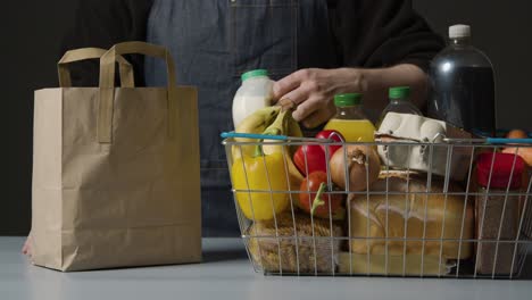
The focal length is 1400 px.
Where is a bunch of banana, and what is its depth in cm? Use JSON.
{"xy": [271, 127], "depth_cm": 204.3}
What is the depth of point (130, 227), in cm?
216.3
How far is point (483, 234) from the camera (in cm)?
197.5
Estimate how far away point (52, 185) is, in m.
2.15
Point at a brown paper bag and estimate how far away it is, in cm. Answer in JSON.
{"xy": [116, 169], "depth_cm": 214.3}
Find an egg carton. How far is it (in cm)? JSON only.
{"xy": [423, 146], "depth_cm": 194.8}
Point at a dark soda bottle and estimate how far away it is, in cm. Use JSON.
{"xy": [463, 85], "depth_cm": 219.6}
